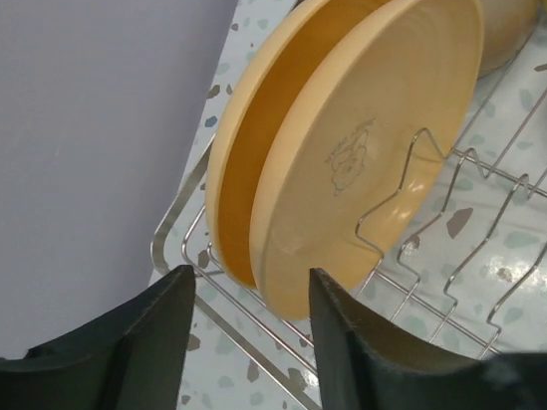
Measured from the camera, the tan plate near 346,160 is 22.8 cm away.
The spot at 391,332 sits 8.5 cm from the camera.
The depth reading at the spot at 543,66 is 30.1 cm.
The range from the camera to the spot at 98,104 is 35.5 cm.
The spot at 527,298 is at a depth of 27.6 cm.
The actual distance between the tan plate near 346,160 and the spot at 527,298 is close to 17.5 cm.
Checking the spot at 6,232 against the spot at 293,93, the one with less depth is the spot at 293,93.
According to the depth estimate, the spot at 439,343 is 29.2 cm from the camera.
